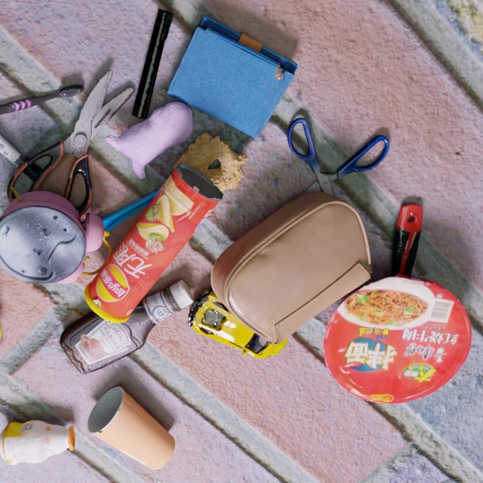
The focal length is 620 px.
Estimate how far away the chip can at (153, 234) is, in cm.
78.1
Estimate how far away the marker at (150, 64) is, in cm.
75.9
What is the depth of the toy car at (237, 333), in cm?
87.4
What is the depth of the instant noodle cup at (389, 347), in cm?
84.6
